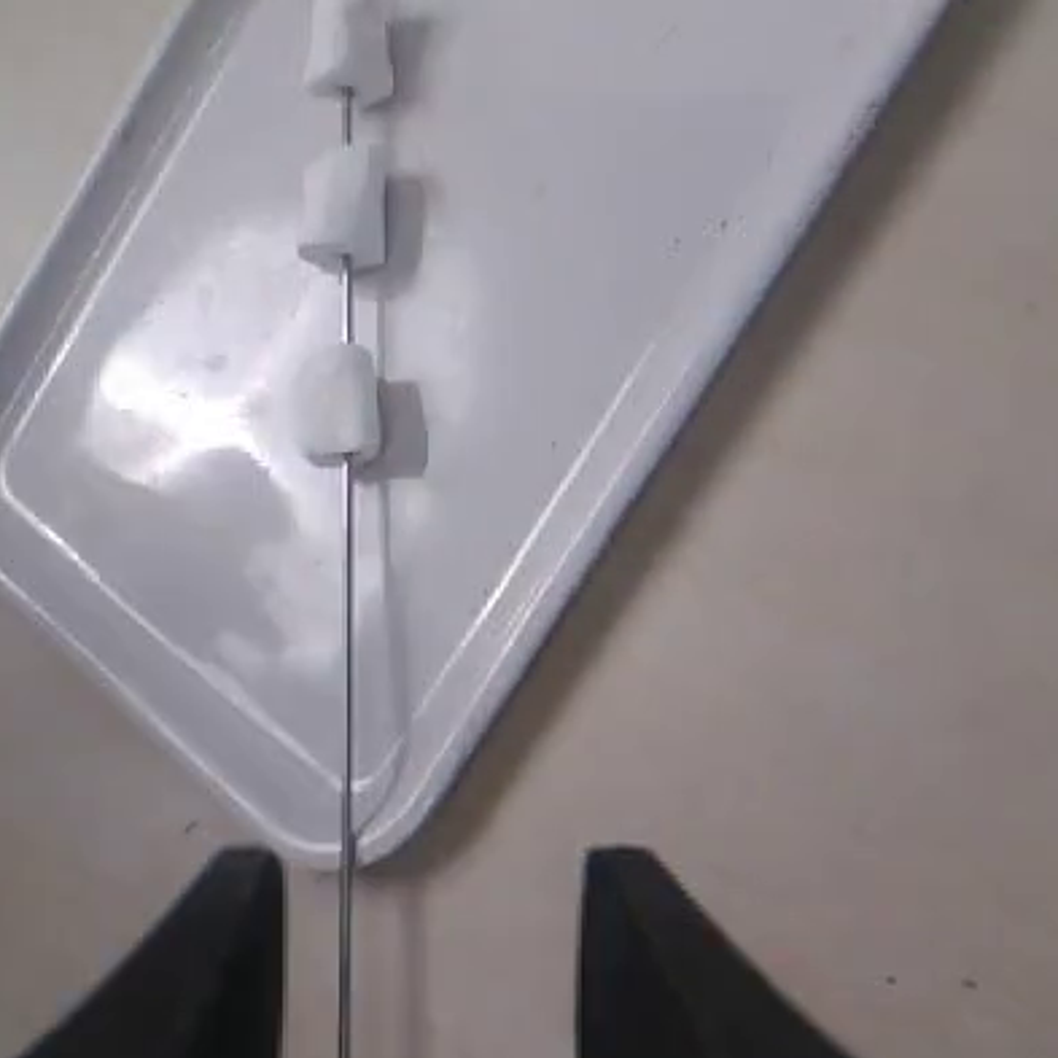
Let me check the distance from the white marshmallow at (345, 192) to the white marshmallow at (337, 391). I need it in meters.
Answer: They're about 0.054 m apart.
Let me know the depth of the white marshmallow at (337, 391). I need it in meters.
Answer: Maybe 0.322 m.
